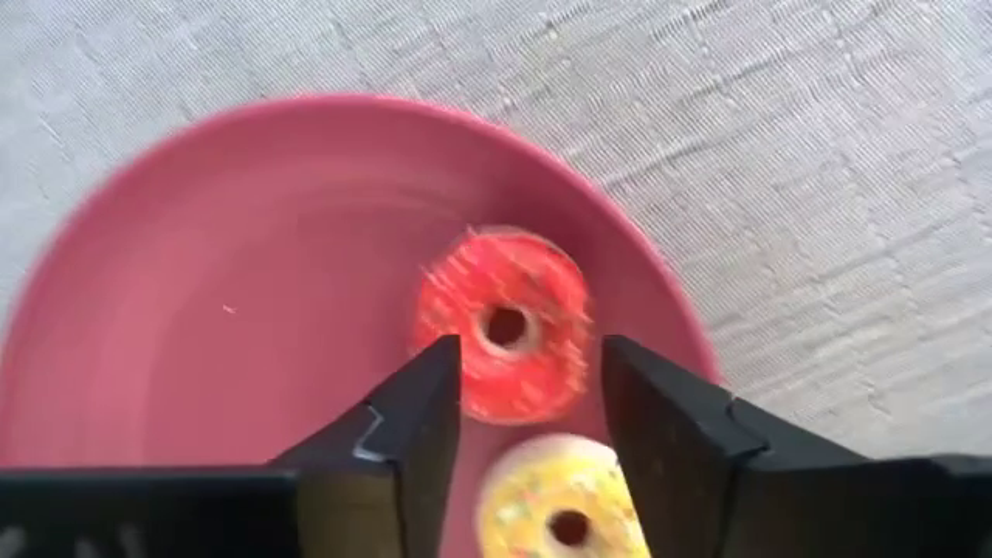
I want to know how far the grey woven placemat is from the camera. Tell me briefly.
I'd say 14.4 cm.

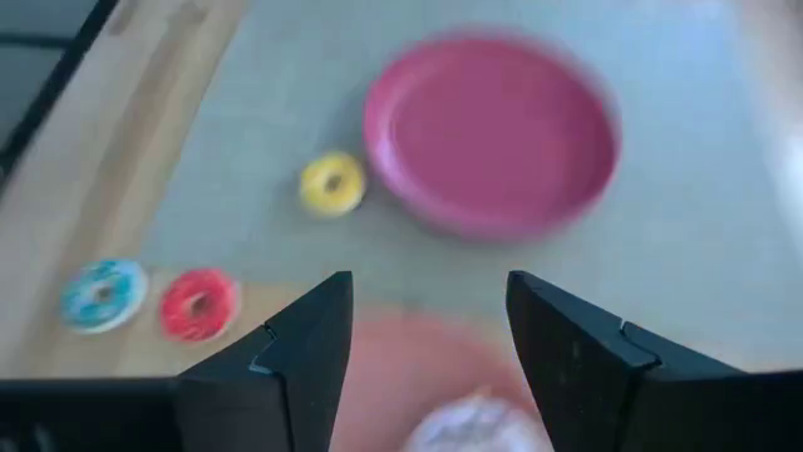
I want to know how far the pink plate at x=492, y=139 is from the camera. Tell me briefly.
I'd say 33.5 cm.

